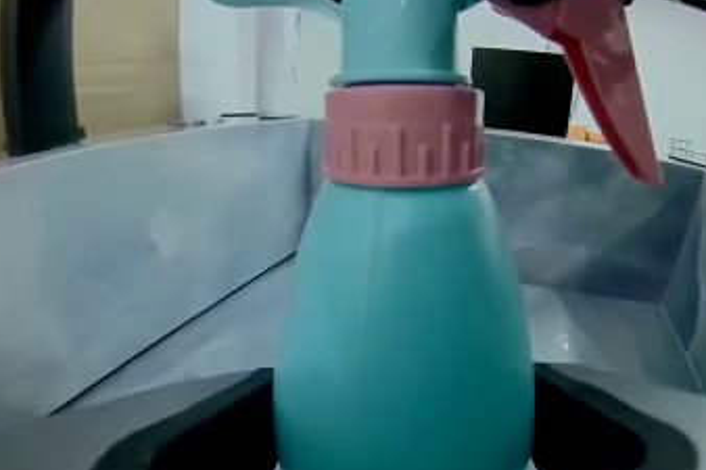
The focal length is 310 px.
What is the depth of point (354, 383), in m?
0.069
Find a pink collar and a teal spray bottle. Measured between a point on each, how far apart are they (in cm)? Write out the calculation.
Pink collar: at (402, 136), depth ≈ 6.7 cm
Teal spray bottle: at (402, 391), depth ≈ 6.7 cm
Difference across the image ≈ 5.8 cm
Depth difference = 6.7 - 6.7 = 0.0 cm
Distance = √(difference across the image² + depth difference²) = √(5.8² + 0.0²) = 5.8 cm
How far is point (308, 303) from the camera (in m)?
0.076
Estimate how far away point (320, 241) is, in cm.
7.6
